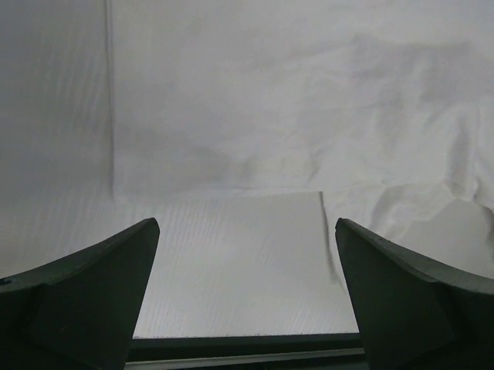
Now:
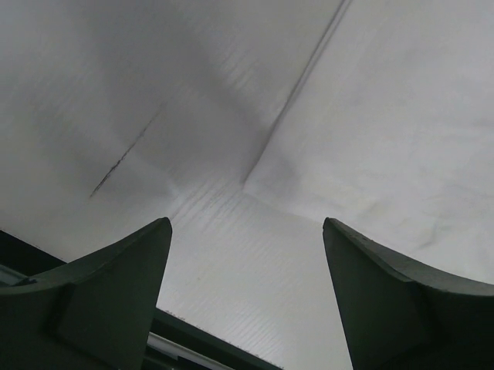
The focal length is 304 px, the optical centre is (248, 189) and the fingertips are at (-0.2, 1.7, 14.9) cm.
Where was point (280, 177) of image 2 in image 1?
[140, 178]
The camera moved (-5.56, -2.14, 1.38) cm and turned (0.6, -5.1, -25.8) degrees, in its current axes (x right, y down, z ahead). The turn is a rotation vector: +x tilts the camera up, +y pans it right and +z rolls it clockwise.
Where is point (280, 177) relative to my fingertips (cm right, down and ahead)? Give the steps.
In image 1: (140, 178)
Lens distortion: small
Without the rotation = (140, 178) rotated by (-0.6, 5.1, 25.8) degrees = (183, 143)
Shift in x = 183 - 280 = -97 px
Pixels from centre = 183 - 248 = -65 px
Depth = (focal length * move right - pixels from centre * move ahead) / shift = (304 * (-5.56) - (-65) * 1.38) / (-97) = (-1690.24 - (-89.7)) / (-97) = -1600.54 / (-97) = 16.5 cm
Right of the camera = (x - centre x) * depth / focal length = (280 - 248) * 16.5 / 304 = 1.7 cm
Down from the camera = (y - centre y) * depth / focal length = (177 - 189) * 16.5 / 304 = -0.7 cm
Offset = (right, down, depth) - fingertips = (1.7, -0.7, 16.5) - (-0.2, 1.7, 14.9) = (1.9, -2.4, 1.6) cm
Would closing now pinch that exact spot? no
